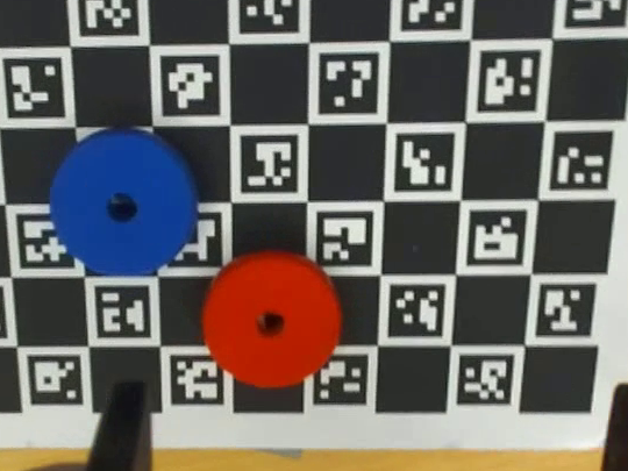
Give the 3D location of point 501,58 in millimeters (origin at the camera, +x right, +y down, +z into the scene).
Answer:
(46, -44, 223)

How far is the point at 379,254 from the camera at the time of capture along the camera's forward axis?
0.23 m

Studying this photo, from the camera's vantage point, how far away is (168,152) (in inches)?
8.34

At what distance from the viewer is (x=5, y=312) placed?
0.745 feet

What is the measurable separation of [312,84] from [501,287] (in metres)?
0.07

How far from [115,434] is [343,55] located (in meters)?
0.12

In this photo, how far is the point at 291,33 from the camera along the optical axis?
21.8cm

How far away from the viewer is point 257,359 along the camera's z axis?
0.22 meters

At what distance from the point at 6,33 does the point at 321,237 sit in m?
0.10

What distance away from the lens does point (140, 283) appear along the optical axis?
228mm

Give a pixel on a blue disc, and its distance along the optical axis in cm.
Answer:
(94, 180), 21.1 cm

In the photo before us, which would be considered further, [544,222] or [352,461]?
[352,461]

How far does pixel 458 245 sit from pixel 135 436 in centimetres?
12.6

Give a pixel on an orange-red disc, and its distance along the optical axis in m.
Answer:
(293, 285), 0.220 m

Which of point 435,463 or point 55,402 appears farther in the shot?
point 435,463

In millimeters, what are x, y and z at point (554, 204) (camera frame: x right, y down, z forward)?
(62, -8, 232)

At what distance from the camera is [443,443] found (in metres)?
0.24

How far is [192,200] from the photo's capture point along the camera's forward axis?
0.21 meters
